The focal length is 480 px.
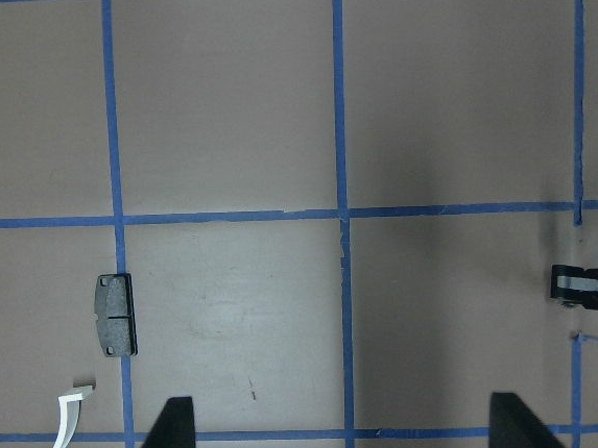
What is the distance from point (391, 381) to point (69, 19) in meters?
0.514

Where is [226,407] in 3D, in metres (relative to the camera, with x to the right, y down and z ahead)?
(-0.078, 0.200, 0.524)

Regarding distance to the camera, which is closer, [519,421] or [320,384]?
[519,421]

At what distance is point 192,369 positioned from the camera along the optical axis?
1.718 feet

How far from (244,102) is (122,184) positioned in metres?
0.157

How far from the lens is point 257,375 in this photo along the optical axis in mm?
521

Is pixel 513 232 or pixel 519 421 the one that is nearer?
pixel 519 421

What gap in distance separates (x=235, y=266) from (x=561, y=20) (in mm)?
421

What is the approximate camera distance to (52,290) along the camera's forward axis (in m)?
0.525

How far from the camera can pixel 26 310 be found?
527 mm

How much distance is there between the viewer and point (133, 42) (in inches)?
20.07

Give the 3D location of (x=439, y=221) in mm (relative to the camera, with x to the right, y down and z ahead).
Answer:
(148, -3, 507)

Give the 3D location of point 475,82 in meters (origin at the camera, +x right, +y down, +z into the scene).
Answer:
(0.181, -0.145, 0.499)

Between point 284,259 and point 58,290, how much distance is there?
247mm

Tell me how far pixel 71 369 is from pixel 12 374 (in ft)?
0.222

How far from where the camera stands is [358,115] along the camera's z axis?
1.656ft

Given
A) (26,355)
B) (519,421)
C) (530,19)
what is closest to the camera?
(519,421)

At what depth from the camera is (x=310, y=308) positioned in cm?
51.6

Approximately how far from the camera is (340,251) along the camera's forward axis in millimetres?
512

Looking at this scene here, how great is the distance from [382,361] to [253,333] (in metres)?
0.142

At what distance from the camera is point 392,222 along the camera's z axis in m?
0.509

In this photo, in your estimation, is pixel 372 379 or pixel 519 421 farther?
pixel 372 379

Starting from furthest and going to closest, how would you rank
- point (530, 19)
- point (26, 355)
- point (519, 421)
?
1. point (26, 355)
2. point (530, 19)
3. point (519, 421)
